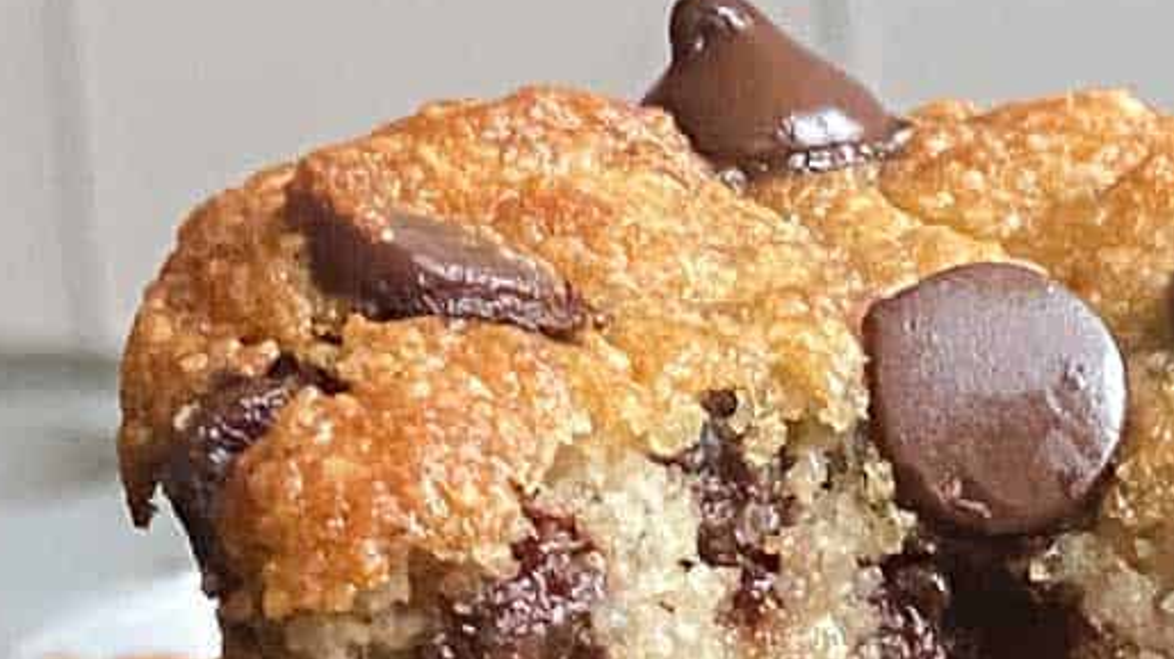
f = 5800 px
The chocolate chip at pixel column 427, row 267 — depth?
It's 23.5 cm away.
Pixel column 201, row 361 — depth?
It's 23.8 cm away.
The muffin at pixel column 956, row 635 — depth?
It's 24.2 cm away.
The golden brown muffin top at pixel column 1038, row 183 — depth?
It's 25.0 cm away.
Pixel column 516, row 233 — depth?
It's 24.1 cm away.
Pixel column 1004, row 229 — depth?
It's 24.9 cm away.
